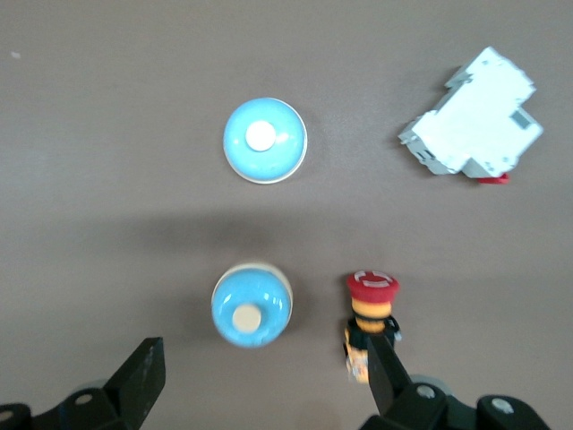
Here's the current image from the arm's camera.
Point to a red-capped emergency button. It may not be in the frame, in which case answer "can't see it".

(x=371, y=309)

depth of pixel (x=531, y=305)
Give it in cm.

roughly 28 cm

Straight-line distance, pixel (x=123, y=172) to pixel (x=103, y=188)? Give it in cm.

roughly 2 cm

